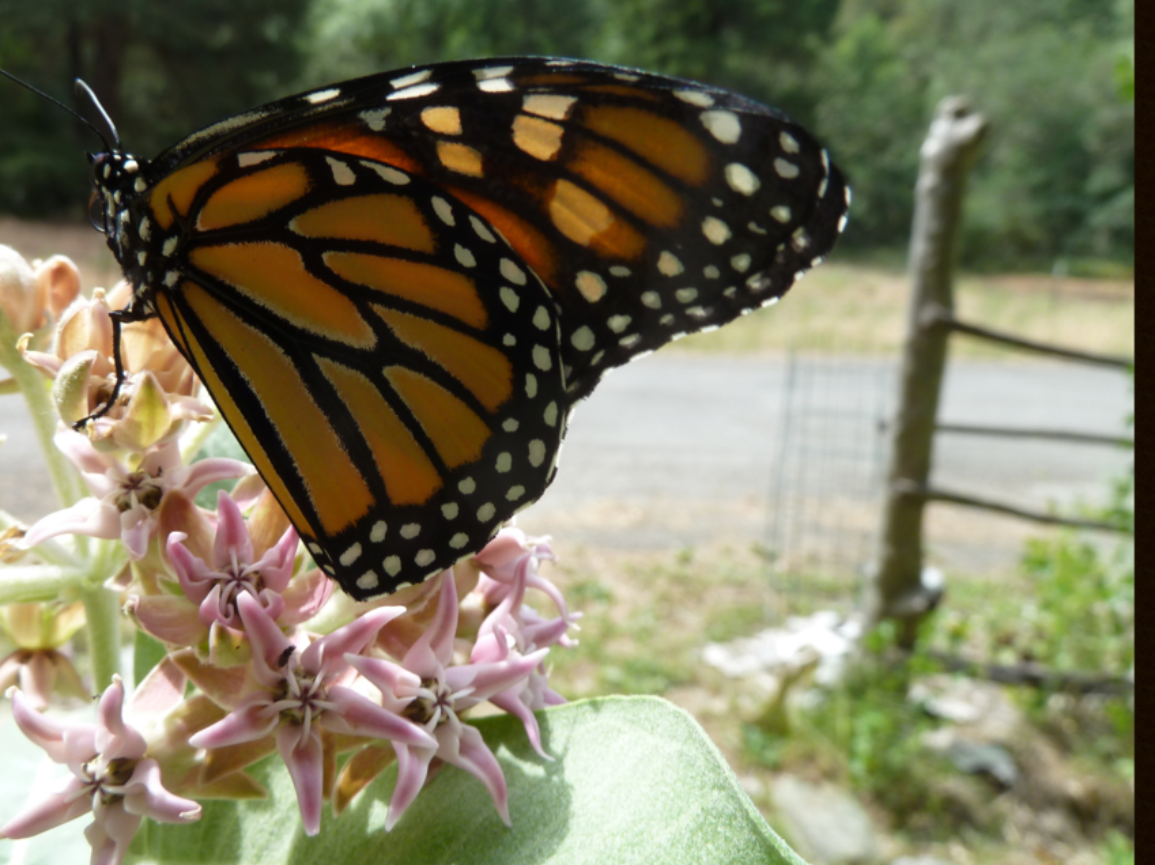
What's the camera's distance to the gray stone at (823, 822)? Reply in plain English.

The gray stone at (823, 822) appears at a camera distance of 2087 mm.

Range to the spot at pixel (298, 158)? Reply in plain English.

From the lens, the spot at pixel (298, 158) is about 959 mm away.

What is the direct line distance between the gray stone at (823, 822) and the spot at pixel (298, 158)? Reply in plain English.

The gray stone at (823, 822) and the spot at pixel (298, 158) sit about 1570 mm from each other.

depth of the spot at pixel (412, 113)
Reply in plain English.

The estimated depth of the spot at pixel (412, 113) from the camera is 945 mm.

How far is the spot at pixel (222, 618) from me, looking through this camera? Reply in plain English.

From the lens, the spot at pixel (222, 618) is about 803 mm away.

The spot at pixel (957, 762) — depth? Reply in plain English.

In this image, the depth of the spot at pixel (957, 762) is roughly 2234 mm.

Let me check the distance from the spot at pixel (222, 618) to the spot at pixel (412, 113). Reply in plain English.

As the crow flies, the spot at pixel (222, 618) to the spot at pixel (412, 113) is 393 mm.

